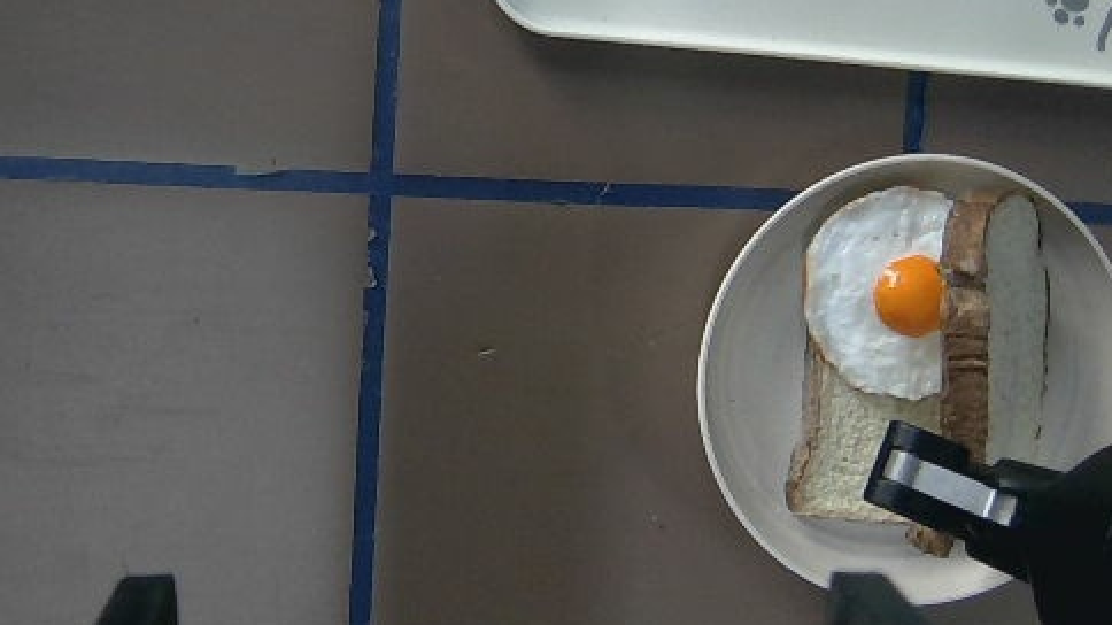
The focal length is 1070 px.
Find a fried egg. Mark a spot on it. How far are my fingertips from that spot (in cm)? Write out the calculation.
Where the fingertips would meet: at (493, 602), depth ≈ 16.0 cm
Fried egg: at (871, 279), depth ≈ 45.5 cm
Ahead = object depth - fingertip depth = 45.5 - 16.0 = 29.5 cm
Right of the fingertips ≈ 18.5 cm
Down from the fingertips ≈ -3.2 cm
Distance = √(ahead² + right² + down²) = √(29.5² + 18.5² + (-3.2)²) = 35.0 cm
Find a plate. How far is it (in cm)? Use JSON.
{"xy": [754, 341], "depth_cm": 48.0}
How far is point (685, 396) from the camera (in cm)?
48.4
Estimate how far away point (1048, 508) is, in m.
0.288
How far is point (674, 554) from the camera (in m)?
0.488
